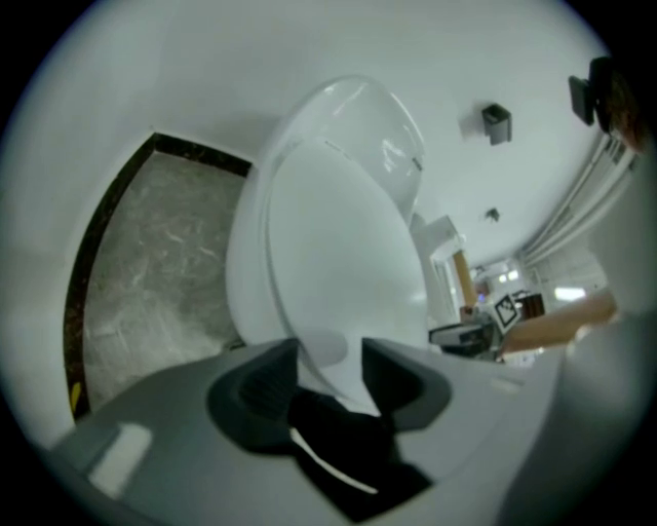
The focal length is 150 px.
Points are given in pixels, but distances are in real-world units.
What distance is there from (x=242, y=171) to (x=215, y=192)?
0.179 meters

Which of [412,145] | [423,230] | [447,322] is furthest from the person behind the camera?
[423,230]

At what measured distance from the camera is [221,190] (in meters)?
0.547

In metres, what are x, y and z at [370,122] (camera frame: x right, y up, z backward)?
(0.092, 0.309, -0.267)

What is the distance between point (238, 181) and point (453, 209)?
4.829 ft

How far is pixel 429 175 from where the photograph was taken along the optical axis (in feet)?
2.373

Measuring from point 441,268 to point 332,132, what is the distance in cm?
99.1

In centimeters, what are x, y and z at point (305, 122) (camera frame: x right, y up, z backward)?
(-3.9, 24.1, -21.2)

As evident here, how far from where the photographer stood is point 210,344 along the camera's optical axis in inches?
14.68

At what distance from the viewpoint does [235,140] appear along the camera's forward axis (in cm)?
47.7

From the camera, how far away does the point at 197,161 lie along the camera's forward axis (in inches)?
19.62

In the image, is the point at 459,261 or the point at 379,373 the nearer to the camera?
the point at 379,373

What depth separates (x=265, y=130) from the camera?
47.4 cm

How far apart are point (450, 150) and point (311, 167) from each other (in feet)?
2.820

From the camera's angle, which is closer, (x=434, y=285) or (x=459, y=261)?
(x=434, y=285)

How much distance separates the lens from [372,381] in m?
0.074

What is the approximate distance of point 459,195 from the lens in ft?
2.830
